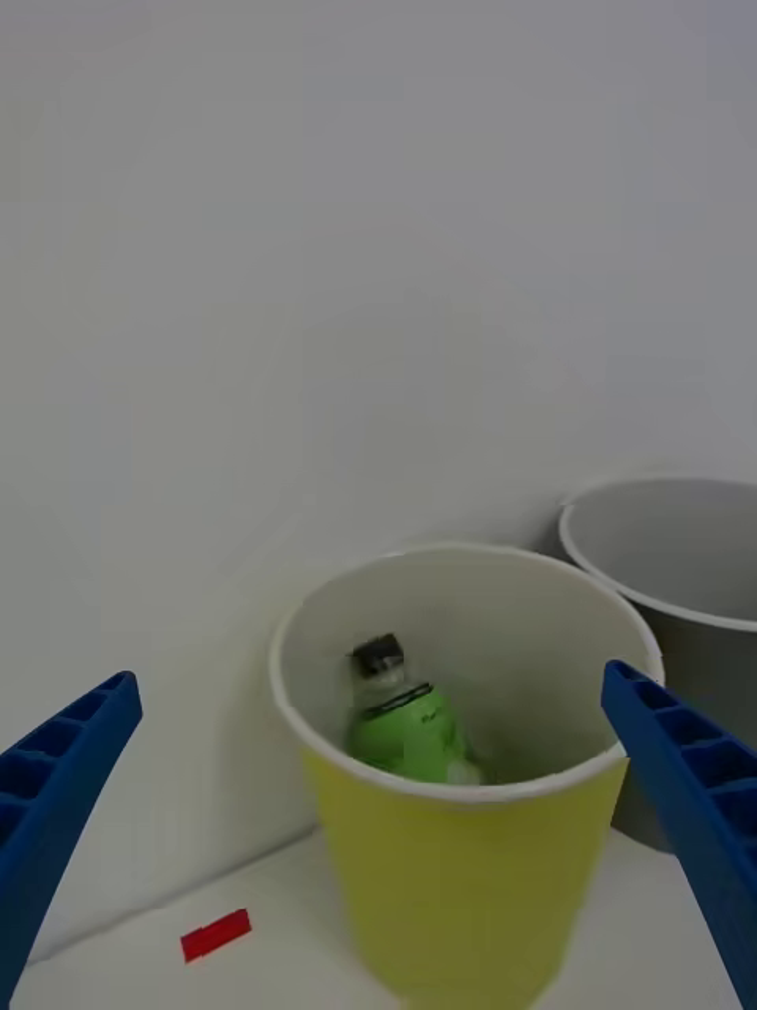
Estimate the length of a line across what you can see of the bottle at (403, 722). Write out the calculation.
Actual span ≈ 7.7 cm
Edge pixels: (347, 748), (447, 702)
Apparent span = √((447 − 347)² + (748 − 702)²) = 110 px
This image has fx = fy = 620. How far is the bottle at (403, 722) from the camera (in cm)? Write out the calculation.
Distance = focal length × actual span / apparent span = 620 × 7.7 / 110 = 43.4 cm
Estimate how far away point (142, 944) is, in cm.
42.2
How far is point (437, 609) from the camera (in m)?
0.44
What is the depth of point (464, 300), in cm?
38.9
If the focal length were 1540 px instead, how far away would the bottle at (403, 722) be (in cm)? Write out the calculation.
Distance = focal length × actual span / apparent span = 1540 × 7.7 / 110 = 107.8 cm
